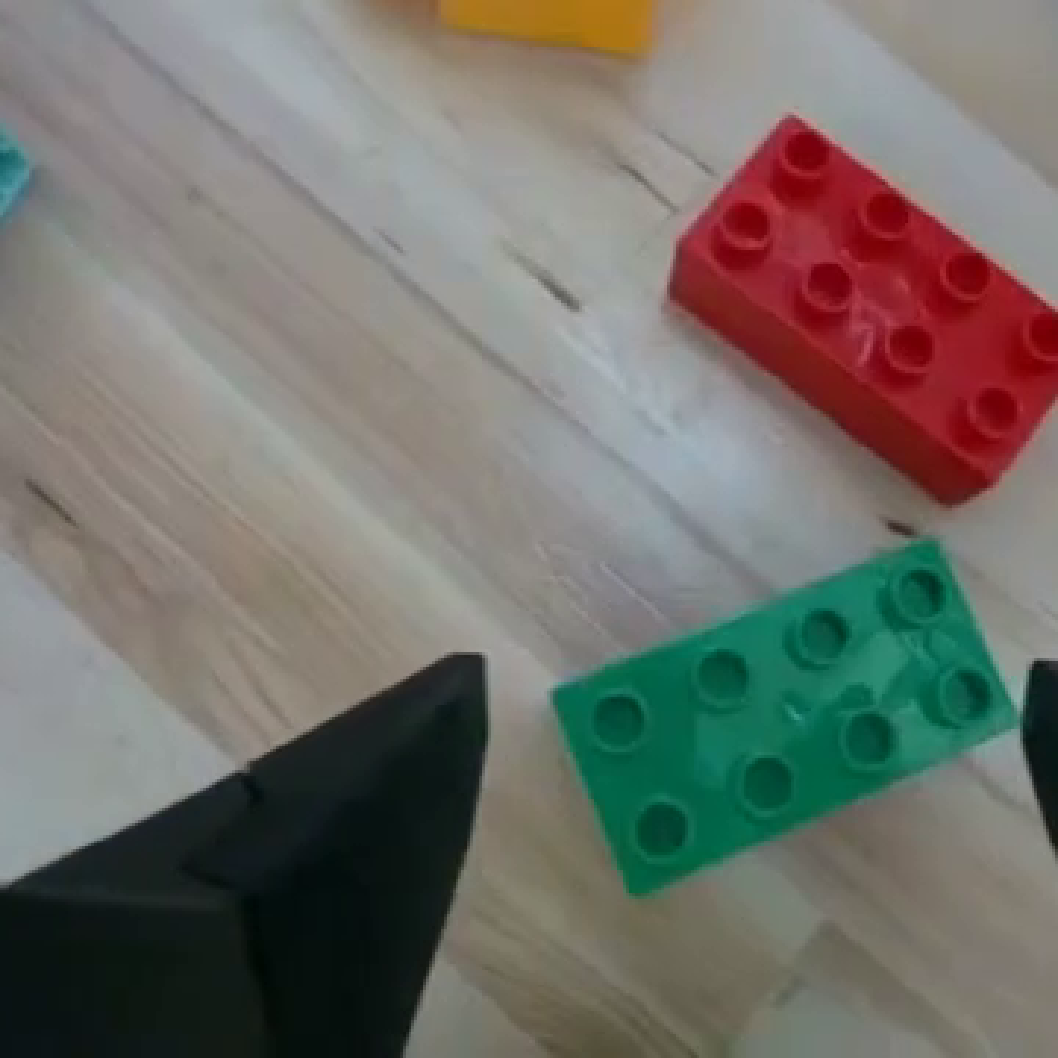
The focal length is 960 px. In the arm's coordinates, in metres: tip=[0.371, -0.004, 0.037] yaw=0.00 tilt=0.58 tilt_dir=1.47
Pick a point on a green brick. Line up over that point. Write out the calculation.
Green brick: at (780, 745)
Where the gripper would land: (729, 703)
Offset right in the picture ≈ 0.007 m
Offset up in the picture ≈ -0.006 m
Picture right, in the arm's axes = (cos(yaw), sin(yaw)) = (cos(0.00), sin(0.00)) = (1.000, 0.000)
Picture up, in the arm's axes = (-sin(yaw), cos(yaw)) = (0.000, 1.000)
Move = offset right * picture right + offset up * picture up = 0.007 * (1.000, 0.000) + (-0.006) * (0.000, 1.000) = (0.007, -0.006) m
Target = tip + move = (0.371, -0.004) + (0.007, -0.006) = (0.378, -0.010) m
Length of the move = sqrt(0.007^2 + (-0.006)^2) = 0.009 m
Lined up to begin with (within 0.02 m)? 0.009 < 0.02, so yes
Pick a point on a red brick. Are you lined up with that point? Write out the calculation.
Red brick: at (880, 304)
Where the gripper would land: (729, 703)
Offset right in the picture ≈ 0.025 m
Offset up in the picture ≈ 0.064 m
Picture right, in the arm's axes = (cos(yaw), sin(yaw)) = (cos(0.00), sin(0.00)) = (1.000, 0.000)
Picture up, in the arm's axes = (-sin(yaw), cos(yaw)) = (0.000, 1.000)
Move = offset right * picture right + offset up * picture up = 0.025 * (1.000, 0.000) + 0.064 * (0.000, 1.000) = (0.025, 0.064) m
Target = tip + move = (0.371, -0.004) + (0.025, 0.064) = (0.396, 0.060) m
Length of the move = sqrt(0.025^2 + 0.064^2) = 0.069 m
Lined up (within 0.02 m)? 0.069 >= 0.02, so no
